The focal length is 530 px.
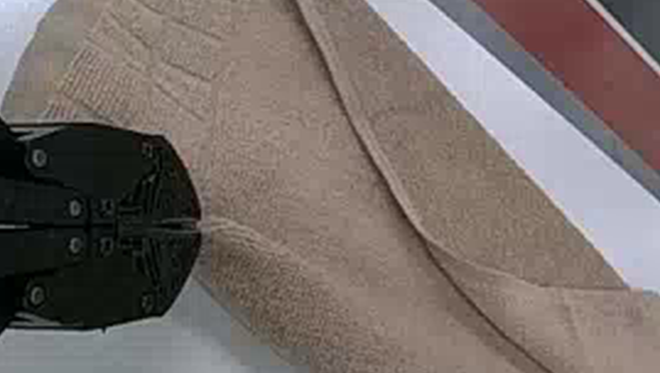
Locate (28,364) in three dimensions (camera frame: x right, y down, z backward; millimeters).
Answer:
(-99, 59, -180)

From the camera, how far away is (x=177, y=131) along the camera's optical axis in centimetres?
25.3

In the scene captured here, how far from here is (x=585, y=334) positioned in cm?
31.7

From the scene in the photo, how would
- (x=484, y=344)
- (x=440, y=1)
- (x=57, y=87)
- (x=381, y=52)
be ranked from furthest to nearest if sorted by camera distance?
(x=440, y=1) > (x=381, y=52) > (x=484, y=344) > (x=57, y=87)

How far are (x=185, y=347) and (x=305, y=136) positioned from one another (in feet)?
0.407

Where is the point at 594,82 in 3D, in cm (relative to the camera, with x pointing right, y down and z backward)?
(121.1, -47.8, -235.8)

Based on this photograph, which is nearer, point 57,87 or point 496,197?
point 57,87

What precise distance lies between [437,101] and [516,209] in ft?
0.280

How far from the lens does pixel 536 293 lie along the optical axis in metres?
0.312

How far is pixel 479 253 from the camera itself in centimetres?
30.6

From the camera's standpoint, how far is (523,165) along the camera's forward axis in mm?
368

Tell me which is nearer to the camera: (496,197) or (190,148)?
(190,148)

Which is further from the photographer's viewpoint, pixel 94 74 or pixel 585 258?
pixel 585 258

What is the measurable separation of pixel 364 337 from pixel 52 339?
0.126 meters

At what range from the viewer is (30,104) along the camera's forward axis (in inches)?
8.77

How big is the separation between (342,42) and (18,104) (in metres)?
0.169

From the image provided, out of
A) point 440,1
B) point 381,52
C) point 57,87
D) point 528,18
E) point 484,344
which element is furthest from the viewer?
point 528,18

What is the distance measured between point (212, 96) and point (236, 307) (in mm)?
106

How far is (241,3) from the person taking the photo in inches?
11.81

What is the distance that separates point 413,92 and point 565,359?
186 mm

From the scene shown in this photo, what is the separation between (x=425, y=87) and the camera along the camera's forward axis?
33.2 cm

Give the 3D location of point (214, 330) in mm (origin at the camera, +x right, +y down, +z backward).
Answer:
(-46, 58, -214)

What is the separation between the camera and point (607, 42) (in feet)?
8.633
